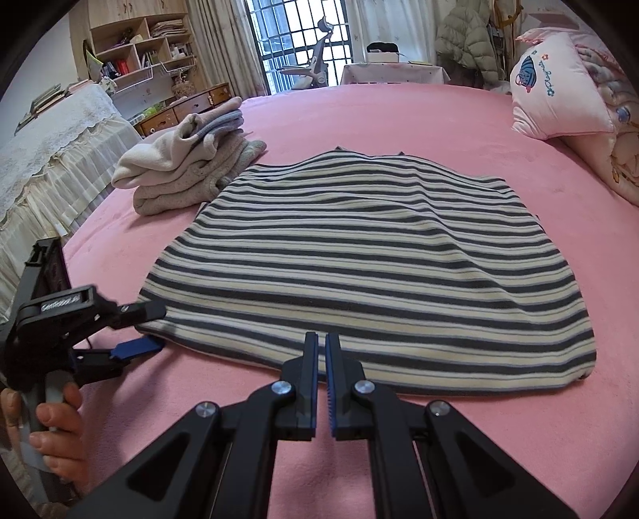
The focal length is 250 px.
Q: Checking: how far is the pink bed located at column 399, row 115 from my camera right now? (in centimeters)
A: 52.0cm
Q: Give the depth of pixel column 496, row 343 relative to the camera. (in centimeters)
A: 14.3cm
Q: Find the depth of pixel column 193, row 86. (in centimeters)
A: 166.1cm
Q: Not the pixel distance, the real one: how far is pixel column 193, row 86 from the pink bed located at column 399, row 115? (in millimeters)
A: 2393mm
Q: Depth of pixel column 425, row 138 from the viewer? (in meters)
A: 0.397m
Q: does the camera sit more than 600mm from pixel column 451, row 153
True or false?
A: False
